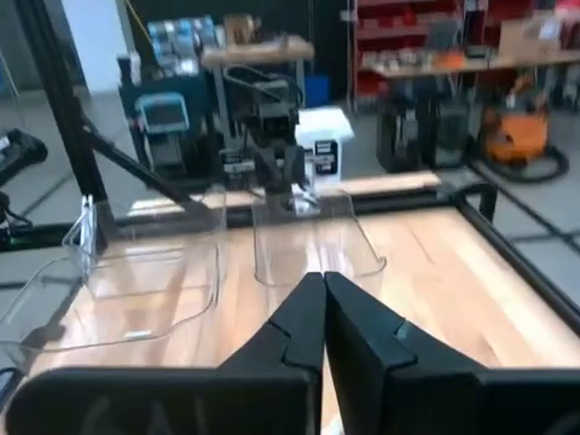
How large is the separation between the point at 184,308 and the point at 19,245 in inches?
17.95

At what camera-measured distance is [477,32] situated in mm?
3861

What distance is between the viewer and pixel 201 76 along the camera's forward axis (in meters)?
2.520

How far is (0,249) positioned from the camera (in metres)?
0.792

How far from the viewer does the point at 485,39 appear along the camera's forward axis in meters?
3.783

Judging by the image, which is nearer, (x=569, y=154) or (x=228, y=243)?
(x=228, y=243)

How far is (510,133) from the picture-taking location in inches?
108.67

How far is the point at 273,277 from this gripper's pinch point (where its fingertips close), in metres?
0.540

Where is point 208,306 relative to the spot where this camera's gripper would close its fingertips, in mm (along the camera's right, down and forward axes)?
(-131, 113, 470)

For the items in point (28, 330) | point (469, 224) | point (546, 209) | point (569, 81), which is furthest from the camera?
point (569, 81)

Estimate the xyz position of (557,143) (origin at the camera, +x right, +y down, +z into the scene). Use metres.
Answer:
(2.180, -0.606, 3.195)

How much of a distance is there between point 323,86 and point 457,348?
141.53 inches

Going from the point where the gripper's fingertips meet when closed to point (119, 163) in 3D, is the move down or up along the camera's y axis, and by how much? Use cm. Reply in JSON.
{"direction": "up", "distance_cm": 11.9}

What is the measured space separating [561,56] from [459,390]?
3.420 meters

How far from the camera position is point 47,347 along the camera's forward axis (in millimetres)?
539

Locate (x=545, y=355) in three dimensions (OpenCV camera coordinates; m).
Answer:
(0.306, 0.166, 0.468)

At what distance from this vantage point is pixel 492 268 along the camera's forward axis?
620 mm

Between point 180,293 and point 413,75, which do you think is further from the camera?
point 413,75

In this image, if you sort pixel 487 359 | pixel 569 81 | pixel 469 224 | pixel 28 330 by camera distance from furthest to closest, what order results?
pixel 569 81
pixel 469 224
pixel 28 330
pixel 487 359

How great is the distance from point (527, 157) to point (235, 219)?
2.765 metres

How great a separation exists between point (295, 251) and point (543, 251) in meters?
1.817

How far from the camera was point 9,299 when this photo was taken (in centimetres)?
205.2

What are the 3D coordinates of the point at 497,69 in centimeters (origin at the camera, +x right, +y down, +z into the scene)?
(157.8, -112.8, 298.6)

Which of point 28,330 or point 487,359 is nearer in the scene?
point 487,359

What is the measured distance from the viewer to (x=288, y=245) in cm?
71.8

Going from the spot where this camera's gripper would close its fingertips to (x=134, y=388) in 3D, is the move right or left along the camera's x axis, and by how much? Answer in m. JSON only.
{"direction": "left", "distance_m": 0.022}

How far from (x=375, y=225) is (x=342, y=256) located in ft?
0.408
